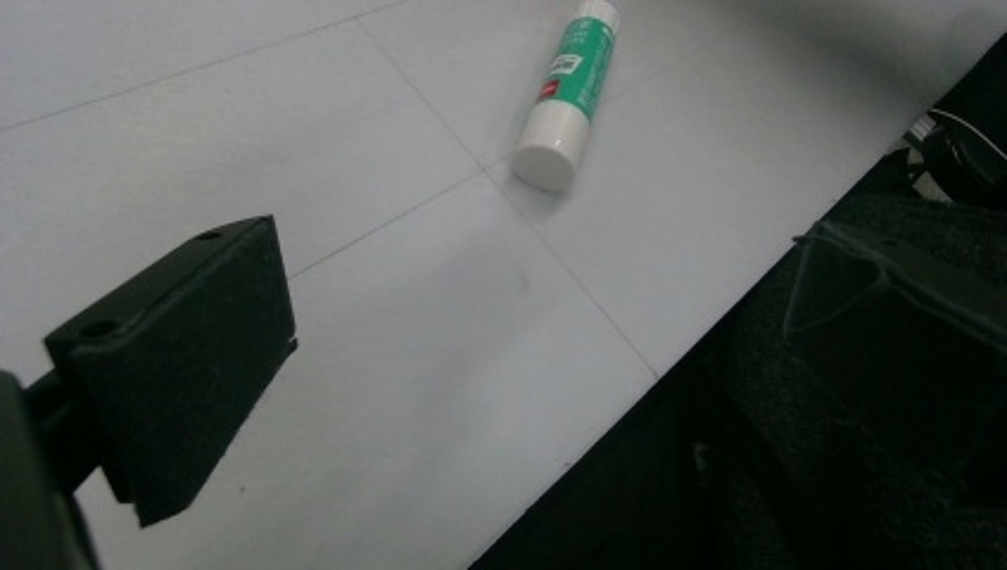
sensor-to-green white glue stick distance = 19.8cm.
